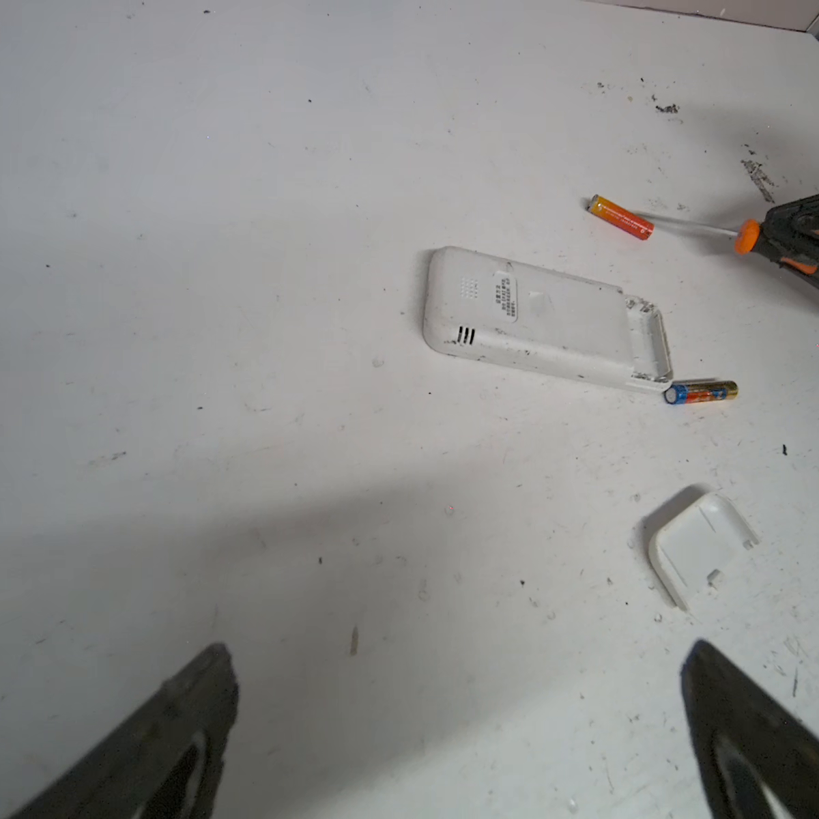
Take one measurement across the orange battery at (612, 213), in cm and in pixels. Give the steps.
True size ≈ 4.4 cm
Opposite edges: (589, 201), (651, 233)
Apparent size = sqrt((651 - 589)^2 + (233 - 201)^2) = 70 px
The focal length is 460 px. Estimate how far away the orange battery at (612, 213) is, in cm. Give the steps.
Depth = focal length * true size / apparent size = 460 * 4.4 / 70 = 28.9 cm
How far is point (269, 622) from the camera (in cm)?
15.6
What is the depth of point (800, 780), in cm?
6.4
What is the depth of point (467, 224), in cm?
26.3
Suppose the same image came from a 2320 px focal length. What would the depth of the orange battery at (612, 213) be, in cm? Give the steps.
Depth = focal length * true size / apparent size = 2320 * 4.4 / 70 = 145.8 cm
